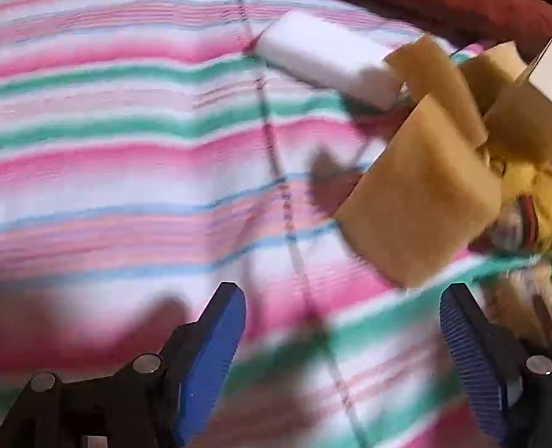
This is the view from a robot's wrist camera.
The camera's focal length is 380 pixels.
**Does the camera see pixel x=204, y=179 from a shorter distance than pixel x=132, y=302? (Y/N)**
N

**Based on this photo, what's the distance between pixel x=502, y=50 and pixel x=132, y=302? (in millimeters) Leave out the unit.**
309

**How do pixel x=451, y=397 and pixel x=213, y=23 compare, which is closer to the camera?**
pixel x=451, y=397

**Pick the nearer of pixel x=34, y=306 and pixel x=502, y=50.**
pixel x=34, y=306

**Find the depth of pixel x=173, y=191. (in millimeters) Leave out the unit.**
186

**Tell me the distance between pixel x=34, y=306 and pixel x=213, y=23. (in millimeters) Leave out the unit.**
223

**How far is pixel x=173, y=191 from pixel x=204, y=179? (in millimeters) Leave out the unit.**
18

